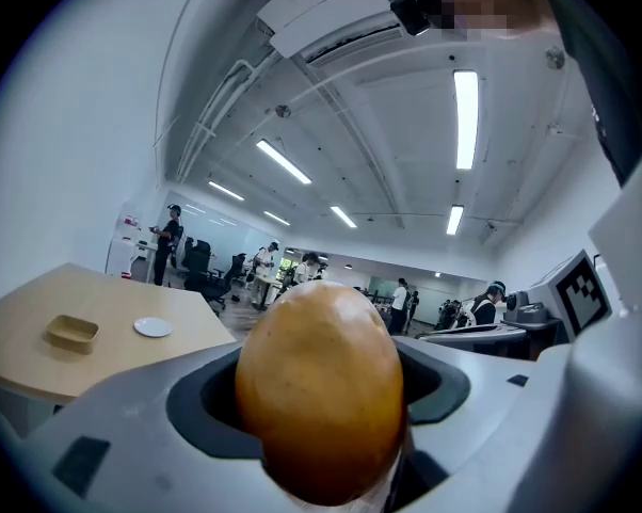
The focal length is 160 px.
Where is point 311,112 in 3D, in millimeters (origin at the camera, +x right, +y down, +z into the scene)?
(-137, -2243, 2037)

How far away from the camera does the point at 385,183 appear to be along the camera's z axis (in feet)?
9.699

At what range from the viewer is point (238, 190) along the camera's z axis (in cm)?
485.2

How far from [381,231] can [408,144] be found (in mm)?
3019

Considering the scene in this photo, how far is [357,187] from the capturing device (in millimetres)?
3741

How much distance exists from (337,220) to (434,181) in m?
3.455

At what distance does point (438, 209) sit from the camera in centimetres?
325.8

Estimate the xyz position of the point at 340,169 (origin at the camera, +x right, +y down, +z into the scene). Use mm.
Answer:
(431, -1916, 3284)

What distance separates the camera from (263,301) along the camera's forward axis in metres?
3.524

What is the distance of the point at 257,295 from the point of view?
3678 mm

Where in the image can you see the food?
(321, 388)

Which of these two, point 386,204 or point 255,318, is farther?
point 386,204

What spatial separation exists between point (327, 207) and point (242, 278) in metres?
3.832

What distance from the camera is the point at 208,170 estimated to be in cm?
408.3

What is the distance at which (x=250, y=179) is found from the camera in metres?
4.764

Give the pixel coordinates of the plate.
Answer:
(153, 327)

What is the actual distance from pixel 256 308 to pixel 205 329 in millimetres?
2973

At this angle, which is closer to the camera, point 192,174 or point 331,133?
point 331,133

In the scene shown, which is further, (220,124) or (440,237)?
(440,237)
